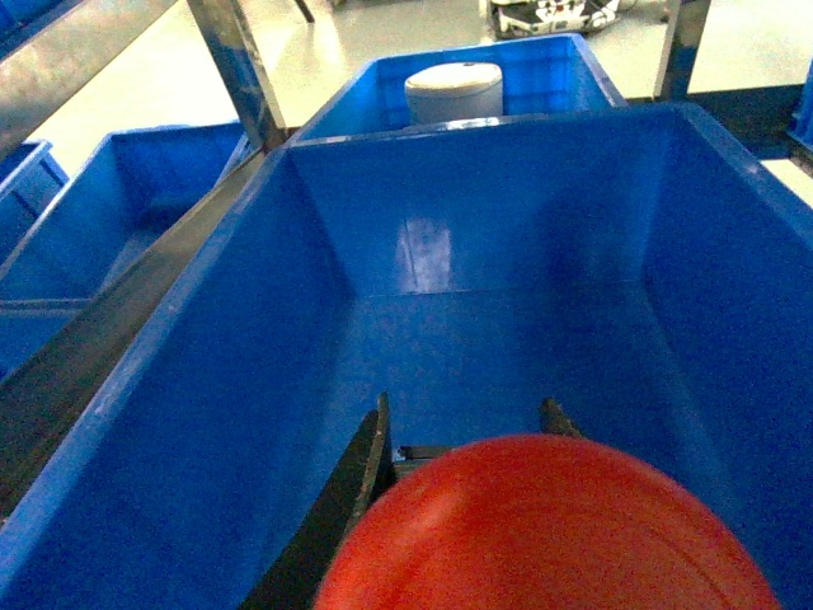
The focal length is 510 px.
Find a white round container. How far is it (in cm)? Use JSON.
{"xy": [454, 93], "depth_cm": 70.7}
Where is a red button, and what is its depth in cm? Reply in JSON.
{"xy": [548, 528], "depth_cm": 6.0}
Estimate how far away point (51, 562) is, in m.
0.187
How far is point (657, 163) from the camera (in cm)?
42.2
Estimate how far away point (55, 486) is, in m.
0.198
